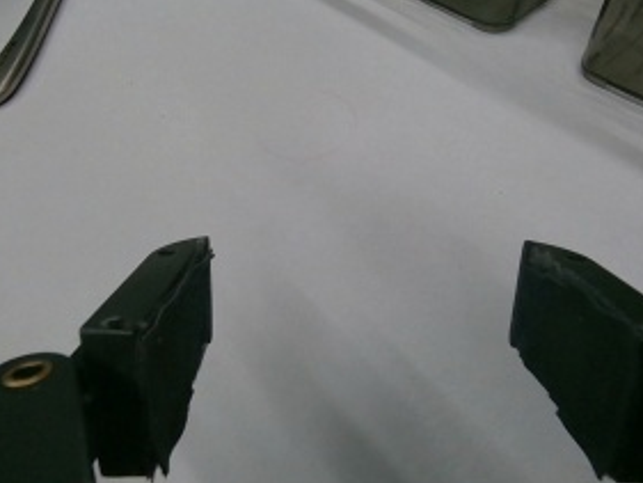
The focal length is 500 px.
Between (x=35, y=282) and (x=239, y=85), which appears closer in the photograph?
(x=35, y=282)

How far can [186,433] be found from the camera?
0.129m

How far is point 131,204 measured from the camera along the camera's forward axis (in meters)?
0.176

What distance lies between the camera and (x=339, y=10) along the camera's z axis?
23.3cm

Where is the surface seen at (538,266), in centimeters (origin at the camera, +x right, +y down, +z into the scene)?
(3.9, 0.5, 9.1)

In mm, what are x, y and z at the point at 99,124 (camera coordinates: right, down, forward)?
(-92, -48, 203)

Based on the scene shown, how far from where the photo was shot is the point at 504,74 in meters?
0.196

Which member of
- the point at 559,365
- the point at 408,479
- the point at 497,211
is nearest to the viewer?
the point at 559,365

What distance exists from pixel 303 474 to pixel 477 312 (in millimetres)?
63

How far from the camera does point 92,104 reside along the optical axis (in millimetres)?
211

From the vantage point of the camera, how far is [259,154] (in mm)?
184

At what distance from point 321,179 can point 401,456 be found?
0.093 meters

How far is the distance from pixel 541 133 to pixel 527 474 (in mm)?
114

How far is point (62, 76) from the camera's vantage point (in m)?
0.224

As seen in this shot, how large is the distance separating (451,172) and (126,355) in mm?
133

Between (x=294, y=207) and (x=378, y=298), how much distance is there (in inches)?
1.75

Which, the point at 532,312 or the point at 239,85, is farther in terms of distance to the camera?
the point at 239,85

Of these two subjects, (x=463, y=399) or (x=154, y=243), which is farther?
(x=154, y=243)

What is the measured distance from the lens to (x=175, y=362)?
7.5 centimetres

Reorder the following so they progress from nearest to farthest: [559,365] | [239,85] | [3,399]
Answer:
[3,399] → [559,365] → [239,85]

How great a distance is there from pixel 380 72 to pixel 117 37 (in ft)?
0.431

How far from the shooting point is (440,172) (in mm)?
170

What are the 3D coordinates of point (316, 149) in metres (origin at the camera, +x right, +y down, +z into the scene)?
(-0.002, -0.034, 0.182)
